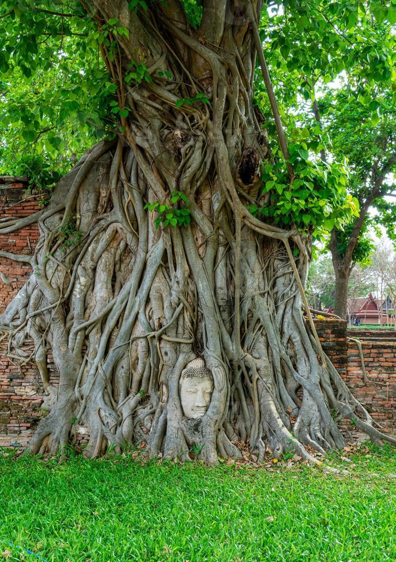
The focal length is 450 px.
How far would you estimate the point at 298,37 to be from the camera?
540cm

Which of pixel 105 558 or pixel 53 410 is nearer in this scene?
pixel 105 558

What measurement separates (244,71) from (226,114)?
53 cm

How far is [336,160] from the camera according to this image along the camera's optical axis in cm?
612

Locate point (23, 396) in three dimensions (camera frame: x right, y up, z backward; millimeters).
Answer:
(-2135, -1415, -5484)

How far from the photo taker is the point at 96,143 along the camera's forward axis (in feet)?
20.5

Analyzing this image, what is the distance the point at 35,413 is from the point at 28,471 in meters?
1.17

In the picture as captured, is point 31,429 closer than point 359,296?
Yes

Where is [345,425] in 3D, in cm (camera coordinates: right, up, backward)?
(169, -166, -512)

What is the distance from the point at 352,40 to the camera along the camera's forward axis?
16.8 feet

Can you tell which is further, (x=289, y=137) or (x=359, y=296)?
(x=359, y=296)

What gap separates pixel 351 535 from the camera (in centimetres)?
283

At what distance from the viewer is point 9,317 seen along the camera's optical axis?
564 cm

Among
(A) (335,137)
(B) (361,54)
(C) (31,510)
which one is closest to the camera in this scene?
(C) (31,510)

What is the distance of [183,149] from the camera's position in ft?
16.7

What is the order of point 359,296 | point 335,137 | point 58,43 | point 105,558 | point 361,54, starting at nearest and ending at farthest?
point 105,558 → point 361,54 → point 58,43 → point 335,137 → point 359,296

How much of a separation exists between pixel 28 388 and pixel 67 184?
8.63 feet

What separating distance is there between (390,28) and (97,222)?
5951mm

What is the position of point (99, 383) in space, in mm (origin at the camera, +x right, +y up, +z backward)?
(-1096, -1144, -4977)

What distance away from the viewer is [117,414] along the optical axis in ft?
16.0

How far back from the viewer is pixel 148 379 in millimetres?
5004

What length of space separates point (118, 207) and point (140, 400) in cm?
233

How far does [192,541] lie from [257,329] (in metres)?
2.79
